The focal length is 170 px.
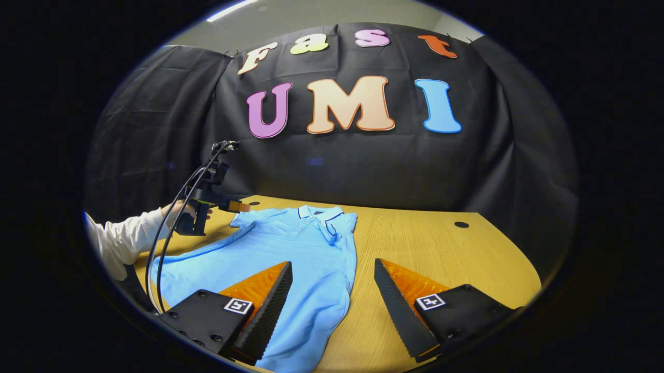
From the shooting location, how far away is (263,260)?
310 millimetres

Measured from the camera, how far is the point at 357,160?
0.658 meters

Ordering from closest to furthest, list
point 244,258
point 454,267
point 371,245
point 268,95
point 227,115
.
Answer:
point 454,267
point 244,258
point 371,245
point 268,95
point 227,115

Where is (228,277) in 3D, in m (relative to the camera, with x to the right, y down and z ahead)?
(-0.208, 0.194, 0.234)

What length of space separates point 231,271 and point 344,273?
23.2 centimetres

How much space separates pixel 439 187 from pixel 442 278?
0.465 metres

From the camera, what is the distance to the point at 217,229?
17.01 inches

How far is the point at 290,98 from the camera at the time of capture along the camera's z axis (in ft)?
2.151

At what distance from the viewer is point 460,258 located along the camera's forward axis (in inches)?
10.25

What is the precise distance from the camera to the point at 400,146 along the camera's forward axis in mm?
586

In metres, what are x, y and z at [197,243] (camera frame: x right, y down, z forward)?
(-0.393, 0.171, 0.331)

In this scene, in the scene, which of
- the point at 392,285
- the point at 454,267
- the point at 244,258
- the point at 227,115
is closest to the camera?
the point at 392,285

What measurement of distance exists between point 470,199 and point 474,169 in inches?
5.86

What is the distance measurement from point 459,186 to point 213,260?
867mm

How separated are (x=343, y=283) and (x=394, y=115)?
65.0 cm

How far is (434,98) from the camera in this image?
47.1 centimetres

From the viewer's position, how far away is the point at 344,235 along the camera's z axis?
1.374ft

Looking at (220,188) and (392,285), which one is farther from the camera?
(220,188)

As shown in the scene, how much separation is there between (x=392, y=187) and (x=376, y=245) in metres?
0.339

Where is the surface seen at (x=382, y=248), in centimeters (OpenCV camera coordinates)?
(11.7, 15.5, 36.0)

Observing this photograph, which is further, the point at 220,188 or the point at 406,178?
the point at 220,188

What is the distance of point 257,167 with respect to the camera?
31.68 inches

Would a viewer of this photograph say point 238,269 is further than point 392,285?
Yes
